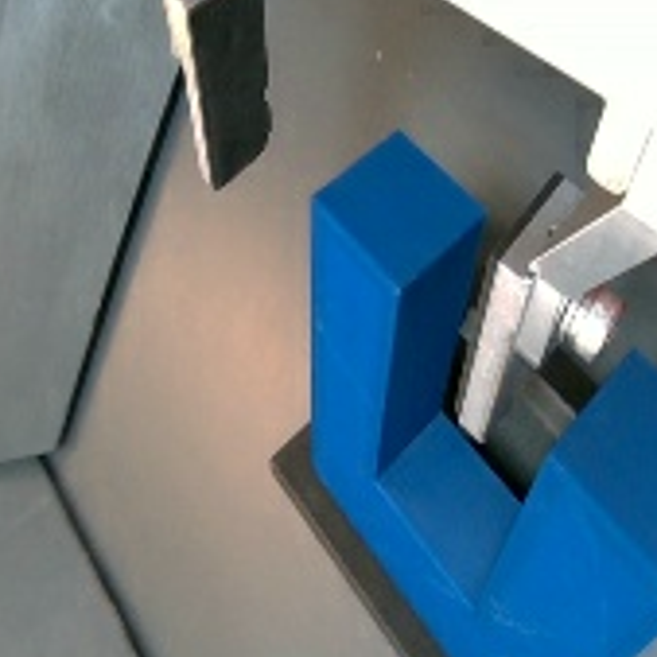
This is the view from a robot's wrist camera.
<question>How far does the camera sit from point (17, 17) (cm)? Round it. Number only.</question>
<answer>29</answer>
<question>Can you tell me which is farther away, point (371, 530) or point (13, 429)?</question>
<answer>point (13, 429)</answer>
<question>Work out how far point (285, 277) is from the camera's viewpoint. I need it in cm. Round it. Number only.</question>
<answer>27</answer>
<question>How far is it from point (13, 429) over to point (631, 433) (cm)? Round it. Number only.</question>
<answer>35</answer>
<question>How distant is point (17, 17) from point (522, 297) (cm)? Round it. Number only.</question>
<answer>28</answer>
<question>What's the distance from my viewpoint to point (390, 48) (cm)? Round it. Number only.</question>
<answer>24</answer>
